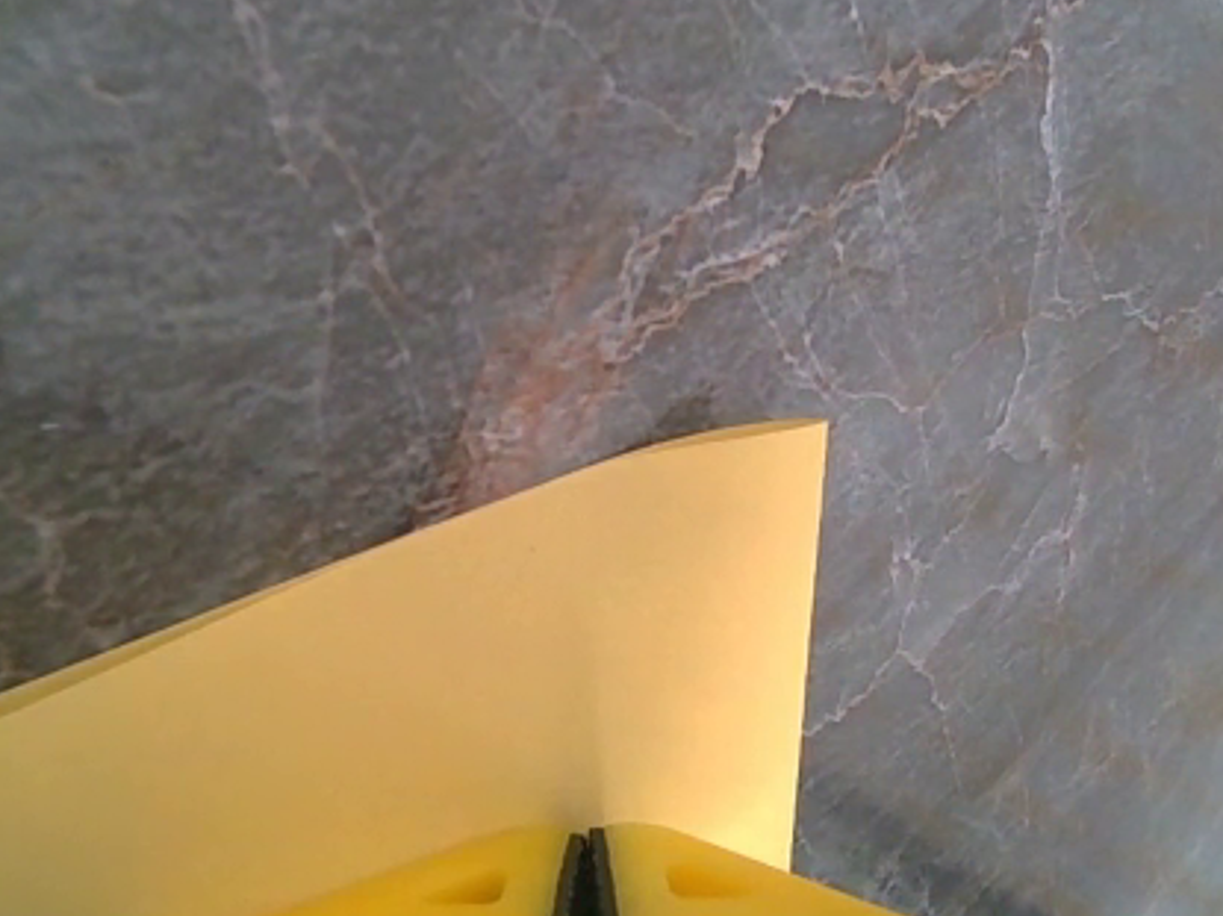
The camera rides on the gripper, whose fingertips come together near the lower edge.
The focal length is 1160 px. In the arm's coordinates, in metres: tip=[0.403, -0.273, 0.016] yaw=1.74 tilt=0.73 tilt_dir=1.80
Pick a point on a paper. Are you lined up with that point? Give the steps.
Paper: at (576, 649)
Where the gripper would land if lowered straight down: (576, 869)
Offset right in the image ≈ 0.000 m
Offset up in the image ≈ 0.021 m
Image right, in the arm's axes = (cos(yaw), sin(yaw)) = (cos(1.74), sin(1.74)) = (-0.168, 0.986)
Image up, in the arm's axes = (-sin(yaw), cos(yaw)) = (-0.986, -0.168)
Move = offset right × image right + offset up × image up = 0.000 × (-0.168, 0.986) + 0.021 × (-0.986, -0.168) = (-0.021, -0.004) m
Goal = tip + move = (0.403, -0.273) + (-0.021, -0.004) = (0.382, -0.277) m
Length of the move = √((-0.021)² + (-0.004)²) = 0.021 m
Lined up (within 0.02 m)? 0.021 ≥ 0.02, so no
